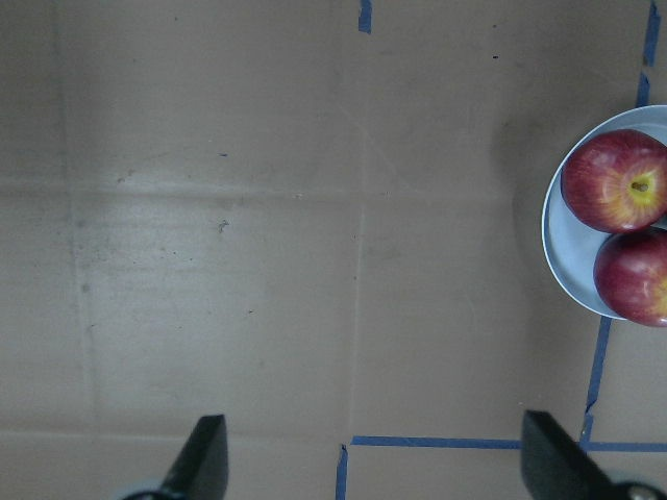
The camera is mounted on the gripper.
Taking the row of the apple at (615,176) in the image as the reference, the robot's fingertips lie below it.
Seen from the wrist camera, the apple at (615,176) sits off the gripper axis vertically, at 0.09 m up.
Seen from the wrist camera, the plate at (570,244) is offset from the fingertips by 0.19 m right.
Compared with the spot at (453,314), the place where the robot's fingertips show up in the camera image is lower.
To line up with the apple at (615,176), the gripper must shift right.
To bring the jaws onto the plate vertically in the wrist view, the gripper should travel 0.04 m up.
